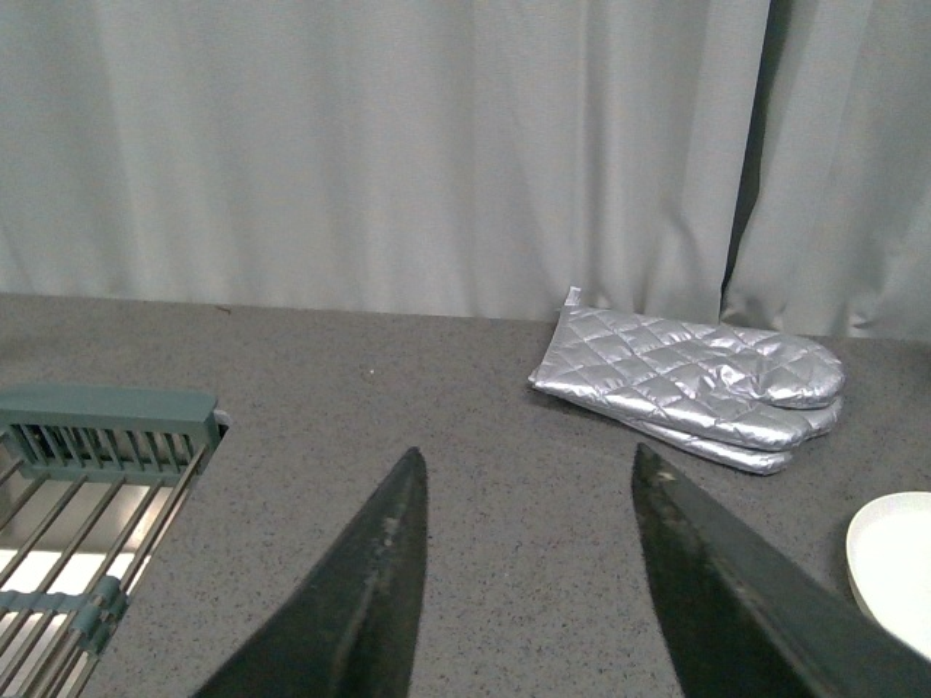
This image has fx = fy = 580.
I'm teleoperating. How do I nudge the gripper in its own frame to get to the plate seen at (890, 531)? Answer in a sentence.
From the current fingertip position, the plate is reached by moving 29.9 cm to the right, 25.1 cm down and 21.9 cm forward.
